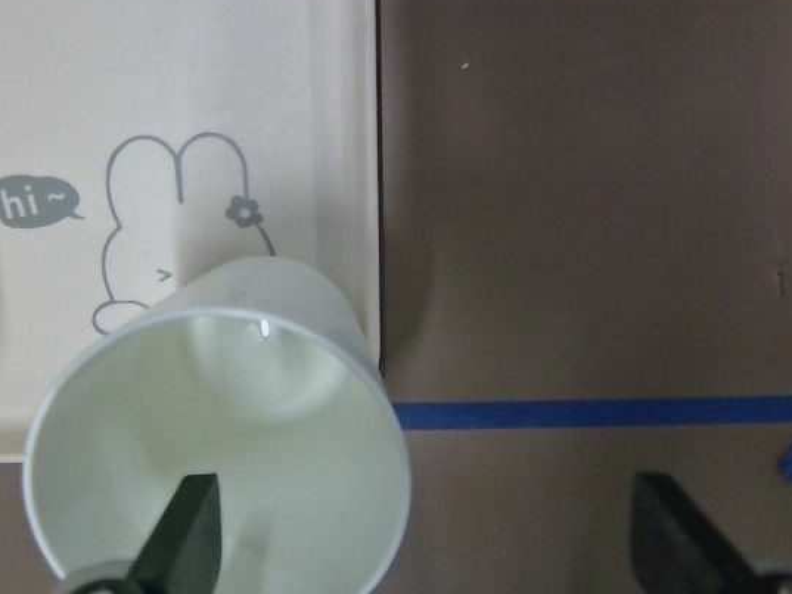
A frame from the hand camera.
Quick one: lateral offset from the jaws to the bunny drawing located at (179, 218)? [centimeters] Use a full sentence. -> The lateral offset of the bunny drawing located at (179, 218) from the gripper fingertips is 7 cm left.
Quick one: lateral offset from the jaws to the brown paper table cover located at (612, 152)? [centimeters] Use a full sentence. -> The lateral offset of the brown paper table cover located at (612, 152) from the gripper fingertips is 6 cm right.
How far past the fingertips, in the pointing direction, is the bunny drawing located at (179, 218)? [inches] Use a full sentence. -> The approach depth from the fingertips to the bunny drawing located at (179, 218) is about 2 in.
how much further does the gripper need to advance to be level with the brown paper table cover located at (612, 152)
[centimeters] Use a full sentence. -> Along the tool axis, the brown paper table cover located at (612, 152) sits beyond the tool tip by 6 cm.
